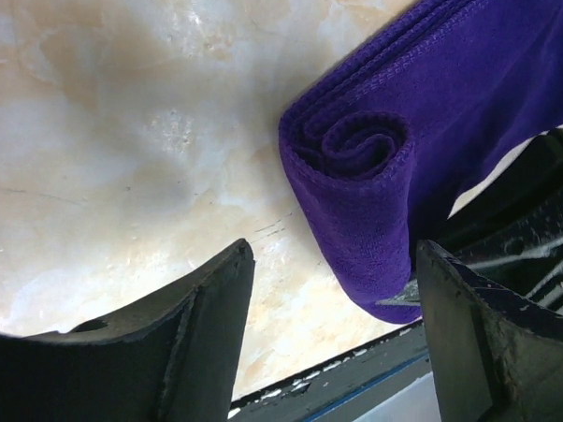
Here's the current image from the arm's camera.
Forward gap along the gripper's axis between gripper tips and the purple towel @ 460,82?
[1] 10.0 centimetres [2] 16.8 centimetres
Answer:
[1] 10.0 centimetres
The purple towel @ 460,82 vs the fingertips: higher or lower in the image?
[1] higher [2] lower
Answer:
[1] higher
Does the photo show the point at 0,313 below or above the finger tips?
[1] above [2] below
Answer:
[2] below
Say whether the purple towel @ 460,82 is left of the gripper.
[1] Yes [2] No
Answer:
[2] No
